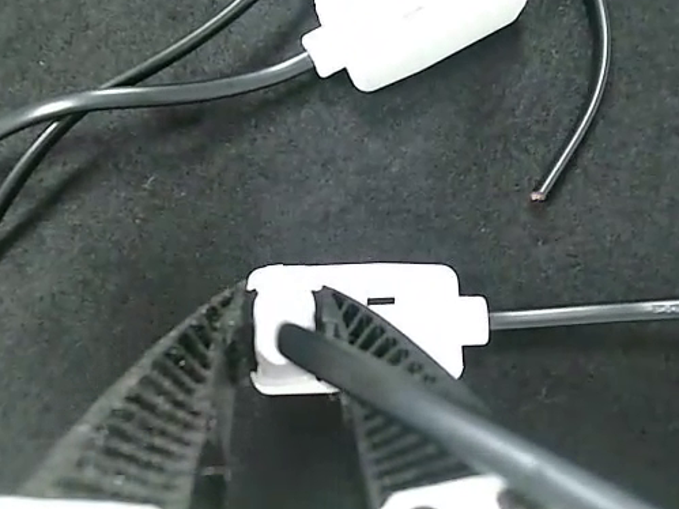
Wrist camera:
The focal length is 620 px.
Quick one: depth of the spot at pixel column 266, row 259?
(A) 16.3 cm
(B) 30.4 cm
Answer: (A)
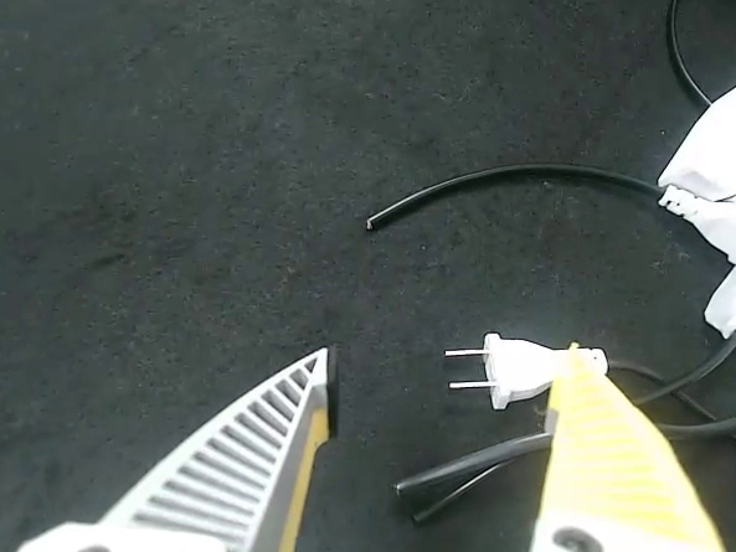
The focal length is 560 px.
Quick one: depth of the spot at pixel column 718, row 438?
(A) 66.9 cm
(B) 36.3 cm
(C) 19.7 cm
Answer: (C)
